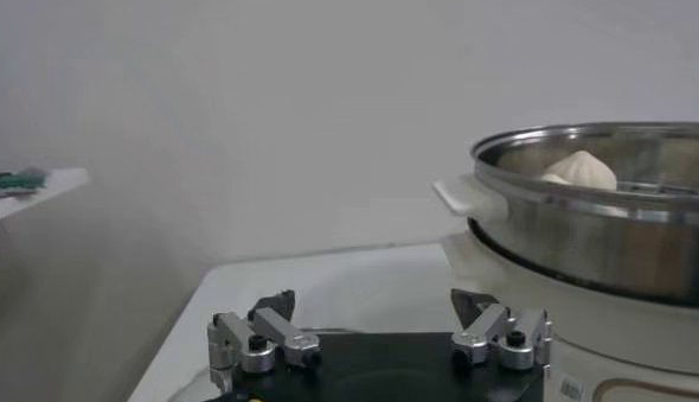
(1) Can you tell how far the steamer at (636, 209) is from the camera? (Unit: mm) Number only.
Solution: 242
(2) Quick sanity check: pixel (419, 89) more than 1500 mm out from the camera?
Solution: no
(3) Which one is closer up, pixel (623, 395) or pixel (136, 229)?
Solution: pixel (623, 395)
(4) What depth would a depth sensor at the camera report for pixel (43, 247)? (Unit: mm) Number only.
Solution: 691
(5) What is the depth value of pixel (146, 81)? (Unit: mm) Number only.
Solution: 617
